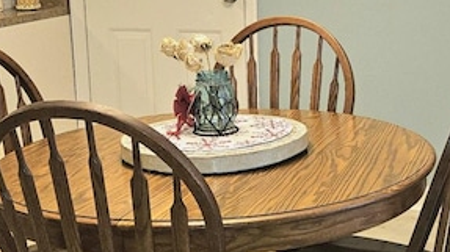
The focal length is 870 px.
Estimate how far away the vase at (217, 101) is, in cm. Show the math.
Endpoints: (217, 65), (217, 137)
Physical size ≈ 16.9 cm
Size in the image = 137 − 65 = 72 px
Distance from the camera = focal length × physical size / size in the image = 870 × 16.9 / 72 = 204.2 cm
